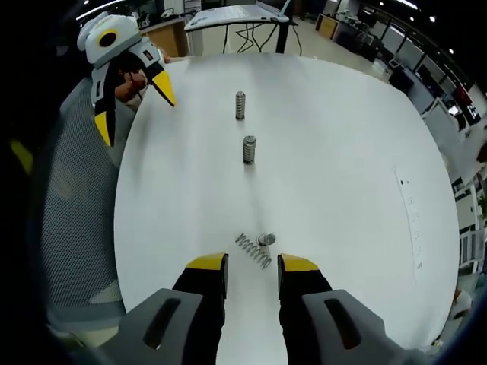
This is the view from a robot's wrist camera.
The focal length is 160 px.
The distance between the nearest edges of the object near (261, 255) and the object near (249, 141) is 10.0 centimetres.
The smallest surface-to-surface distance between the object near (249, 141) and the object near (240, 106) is 8.1 centimetres.
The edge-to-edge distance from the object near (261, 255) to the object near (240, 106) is 18.9 centimetres.
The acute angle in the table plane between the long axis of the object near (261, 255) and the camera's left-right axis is 47 deg.
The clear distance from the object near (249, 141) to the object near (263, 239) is 10.2 centimetres.
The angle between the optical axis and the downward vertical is 22 deg.
